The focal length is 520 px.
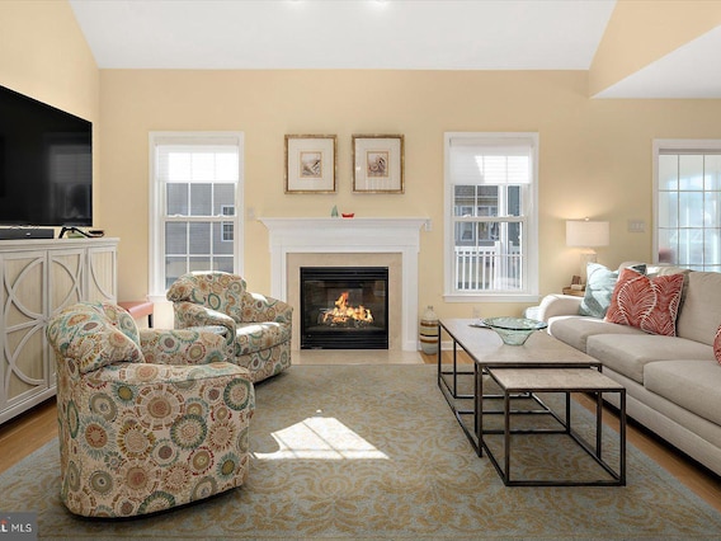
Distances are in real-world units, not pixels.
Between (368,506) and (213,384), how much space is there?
2.76 feet

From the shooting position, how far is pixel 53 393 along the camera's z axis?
11.6 feet

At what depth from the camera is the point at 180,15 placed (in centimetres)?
467

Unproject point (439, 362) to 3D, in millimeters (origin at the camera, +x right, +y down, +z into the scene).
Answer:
(611, 709, 4000)

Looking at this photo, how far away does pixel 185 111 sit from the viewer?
5.21 metres

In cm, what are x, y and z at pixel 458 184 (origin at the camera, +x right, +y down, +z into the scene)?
(101, -88, 534)

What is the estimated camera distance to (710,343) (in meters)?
3.37

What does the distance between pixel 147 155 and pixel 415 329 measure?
10.6ft

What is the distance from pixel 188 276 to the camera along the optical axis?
4.17 m

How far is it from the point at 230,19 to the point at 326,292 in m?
2.74

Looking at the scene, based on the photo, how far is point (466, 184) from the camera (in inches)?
210

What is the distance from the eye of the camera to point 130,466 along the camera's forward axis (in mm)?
2028

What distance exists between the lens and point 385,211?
208 inches

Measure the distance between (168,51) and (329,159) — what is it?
73.0 inches

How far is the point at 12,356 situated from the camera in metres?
3.06

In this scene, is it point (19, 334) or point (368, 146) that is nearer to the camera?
point (19, 334)

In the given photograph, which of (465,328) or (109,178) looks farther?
(109,178)

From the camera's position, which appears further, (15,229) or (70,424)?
(15,229)

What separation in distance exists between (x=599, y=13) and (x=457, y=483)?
14.4 ft

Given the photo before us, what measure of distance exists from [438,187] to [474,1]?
1.69 meters

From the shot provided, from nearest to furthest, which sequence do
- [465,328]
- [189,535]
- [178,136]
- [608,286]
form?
[189,535], [465,328], [608,286], [178,136]

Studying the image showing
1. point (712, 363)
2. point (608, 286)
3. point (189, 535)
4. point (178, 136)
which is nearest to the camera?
point (189, 535)

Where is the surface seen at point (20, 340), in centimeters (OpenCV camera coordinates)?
(-207, 43, 314)
